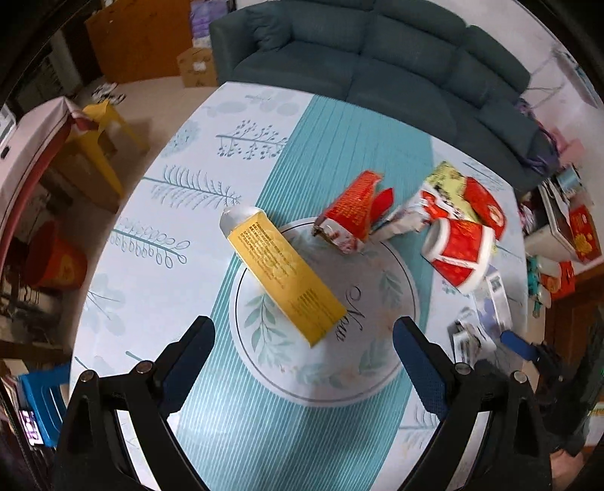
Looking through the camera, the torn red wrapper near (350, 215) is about 0.21 m away.
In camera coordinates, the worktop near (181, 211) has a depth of 0.25 m.
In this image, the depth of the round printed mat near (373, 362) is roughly 0.21 m.
